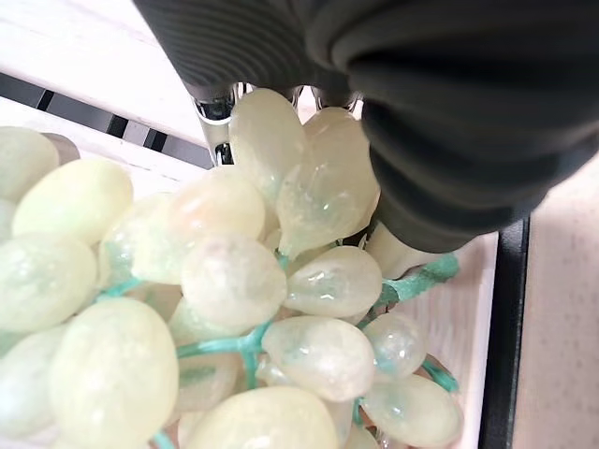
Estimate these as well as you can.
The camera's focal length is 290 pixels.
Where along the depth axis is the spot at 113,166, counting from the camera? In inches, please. 3.8 in
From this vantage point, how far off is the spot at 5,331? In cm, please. 7.6 cm
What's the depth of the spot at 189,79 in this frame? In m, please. 0.084 m
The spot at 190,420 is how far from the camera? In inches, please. 3.1 in
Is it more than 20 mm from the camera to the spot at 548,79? Yep
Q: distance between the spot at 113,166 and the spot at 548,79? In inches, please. 4.4 in
